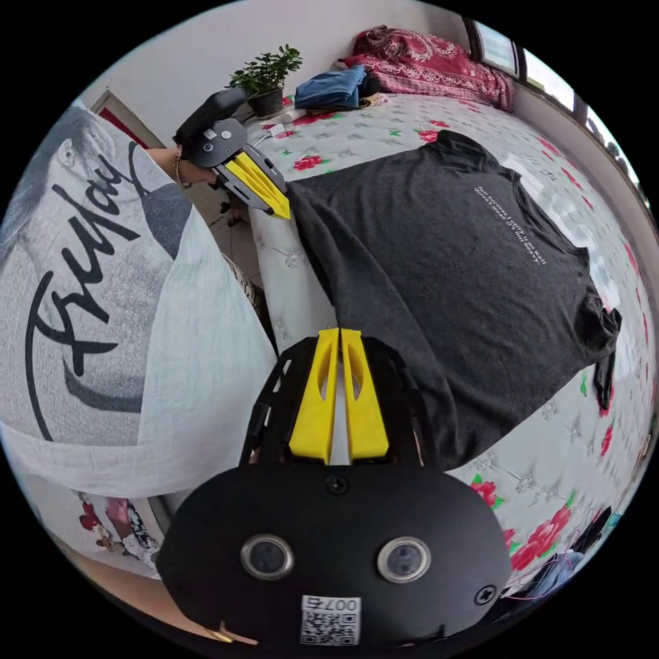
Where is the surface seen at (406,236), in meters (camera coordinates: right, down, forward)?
(0.109, -0.145, 0.242)

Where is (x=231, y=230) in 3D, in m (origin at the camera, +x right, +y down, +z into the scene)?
(-0.832, -0.902, 1.358)

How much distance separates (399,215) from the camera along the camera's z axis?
25.2cm

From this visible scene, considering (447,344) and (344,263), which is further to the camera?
(344,263)

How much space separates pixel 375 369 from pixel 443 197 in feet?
1.136

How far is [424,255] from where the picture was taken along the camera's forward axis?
23.0 cm

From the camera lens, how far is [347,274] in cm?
24.5

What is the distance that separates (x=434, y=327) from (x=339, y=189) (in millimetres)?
293

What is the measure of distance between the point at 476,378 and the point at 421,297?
119 millimetres

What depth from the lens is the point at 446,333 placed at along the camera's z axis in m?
0.205

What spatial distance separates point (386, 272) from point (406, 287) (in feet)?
0.105

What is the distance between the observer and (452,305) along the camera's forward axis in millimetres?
209

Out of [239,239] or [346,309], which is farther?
[239,239]

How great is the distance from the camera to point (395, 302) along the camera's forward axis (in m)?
0.224

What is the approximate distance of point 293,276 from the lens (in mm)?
266

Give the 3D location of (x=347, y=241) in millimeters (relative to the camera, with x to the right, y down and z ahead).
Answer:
(24, -137, 255)

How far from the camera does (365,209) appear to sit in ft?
0.880

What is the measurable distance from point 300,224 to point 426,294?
22.0 centimetres

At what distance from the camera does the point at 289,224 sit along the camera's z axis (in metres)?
0.294

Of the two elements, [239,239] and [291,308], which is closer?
[291,308]

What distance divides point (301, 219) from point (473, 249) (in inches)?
10.65

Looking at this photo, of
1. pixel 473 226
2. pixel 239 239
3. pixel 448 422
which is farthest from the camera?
pixel 239 239

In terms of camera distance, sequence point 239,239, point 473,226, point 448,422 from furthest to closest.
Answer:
point 239,239, point 473,226, point 448,422
